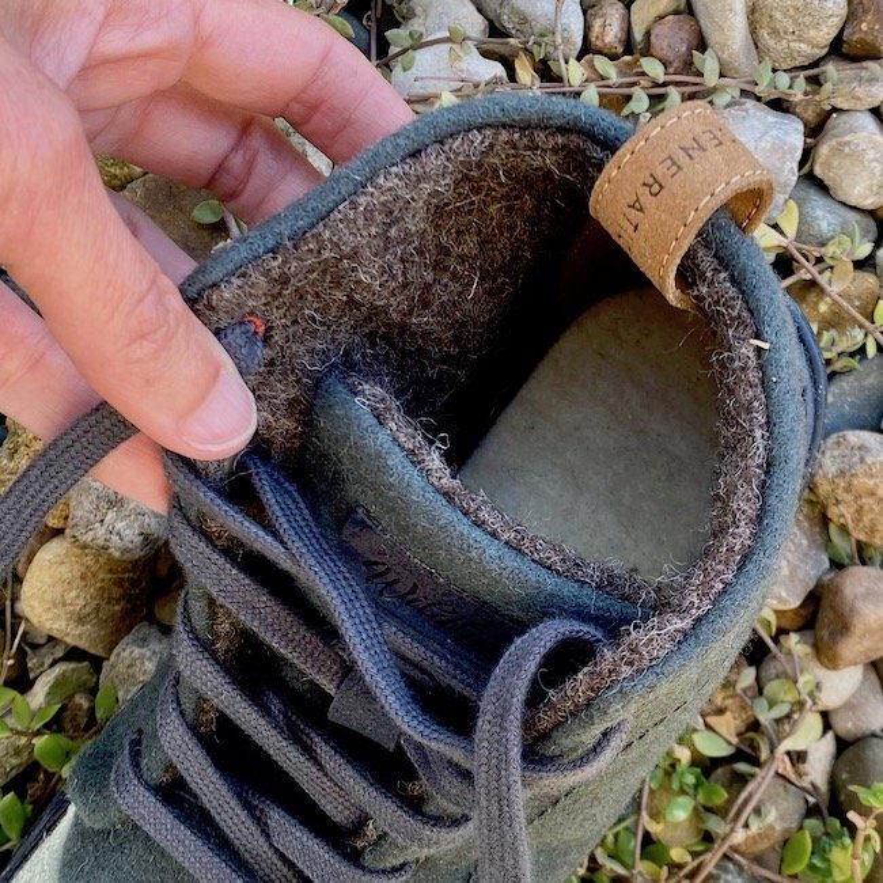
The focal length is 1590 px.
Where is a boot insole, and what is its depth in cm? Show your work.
Location: (611, 438)
Opposite edges: (573, 549), (660, 296)
Apparent span = sqrt((660 - 573)^2 + (549 - 296)^2) = 268 px
Physical span ≈ 7.3 cm
Distance = focal length * physical span / apparent span = 1590 * 7.3 / 268 = 43.3 cm
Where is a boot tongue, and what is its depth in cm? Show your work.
Location: (431, 537)
Opposite edges: (306, 442), (613, 632)
Apparent span = sqrt((613 - 306)^2 + (632 - 442)^2) = 361 px
Physical span ≈ 8.8 cm
Distance = focal length * physical span / apparent span = 1590 * 8.8 / 361 = 38.8 cm
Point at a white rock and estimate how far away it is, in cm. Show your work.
Location: (769, 143)
Opposite edges: (746, 99), (792, 189)
Apparent span = sqrt((792 - 746)^2 + (189 - 99)^2) = 101 px
Physical span ≈ 3.3 cm
Distance = focal length * physical span / apparent span = 1590 * 3.3 / 101 = 52.0 cm
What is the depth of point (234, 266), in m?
0.375
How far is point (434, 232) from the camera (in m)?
0.401
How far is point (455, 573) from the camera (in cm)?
38.2
